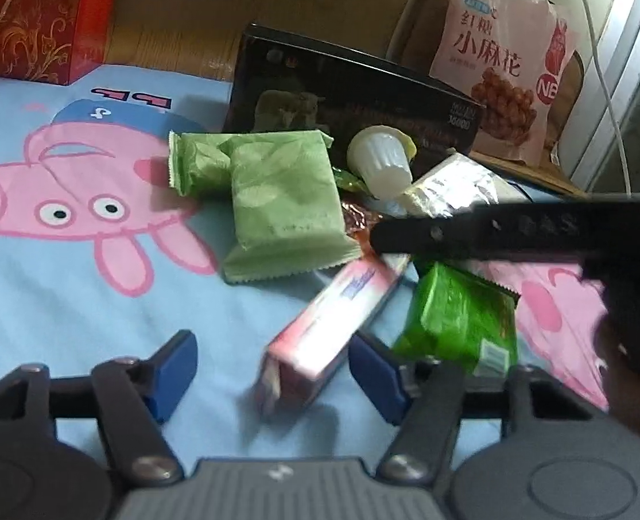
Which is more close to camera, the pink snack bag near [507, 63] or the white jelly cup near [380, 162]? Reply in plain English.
The white jelly cup is in front.
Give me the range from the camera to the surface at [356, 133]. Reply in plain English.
The surface at [356, 133] sits about 12.3 inches away.
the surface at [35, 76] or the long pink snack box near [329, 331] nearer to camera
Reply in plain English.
That would be the long pink snack box near [329, 331].
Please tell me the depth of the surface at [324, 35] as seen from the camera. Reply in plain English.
Its depth is about 19.3 inches.
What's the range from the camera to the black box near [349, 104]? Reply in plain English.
11.8 inches, roughly.
